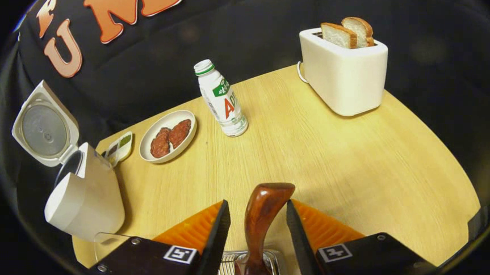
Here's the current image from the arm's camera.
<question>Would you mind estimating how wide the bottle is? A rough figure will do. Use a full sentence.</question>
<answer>For the bottle, the width is 6cm.</answer>
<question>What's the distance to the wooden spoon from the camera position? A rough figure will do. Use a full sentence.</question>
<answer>From the viewpoint of this photo, the wooden spoon is 12cm away.</answer>
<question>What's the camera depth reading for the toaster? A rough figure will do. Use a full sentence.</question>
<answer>Relative to the camera, the toaster sits at a depth of 27cm.</answer>
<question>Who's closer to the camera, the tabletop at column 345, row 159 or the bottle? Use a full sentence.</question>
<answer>Between the bottle and the tabletop, the nearer to the camera turns out to be the tabletop.</answer>
